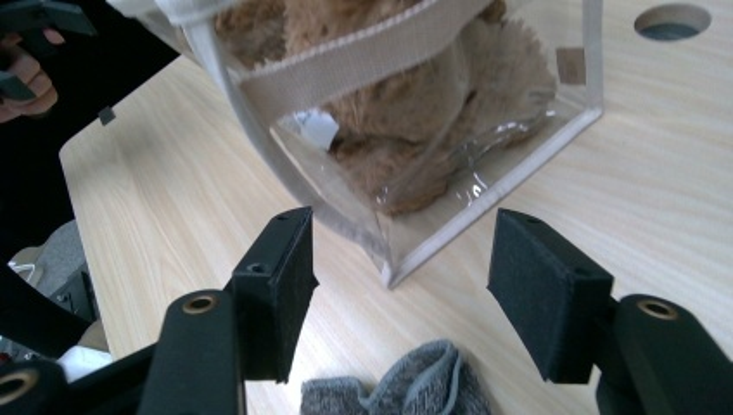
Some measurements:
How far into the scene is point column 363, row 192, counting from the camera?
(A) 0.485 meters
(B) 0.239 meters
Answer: B
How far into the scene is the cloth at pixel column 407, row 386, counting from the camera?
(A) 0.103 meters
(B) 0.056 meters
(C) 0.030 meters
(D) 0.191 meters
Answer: D
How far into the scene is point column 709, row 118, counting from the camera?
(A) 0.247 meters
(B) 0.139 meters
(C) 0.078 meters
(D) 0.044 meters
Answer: A
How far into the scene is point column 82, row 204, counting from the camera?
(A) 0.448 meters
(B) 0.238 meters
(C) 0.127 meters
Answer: A
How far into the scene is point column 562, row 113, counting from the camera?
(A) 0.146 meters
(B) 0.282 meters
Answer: B
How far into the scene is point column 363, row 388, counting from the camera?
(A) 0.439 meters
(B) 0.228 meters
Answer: B
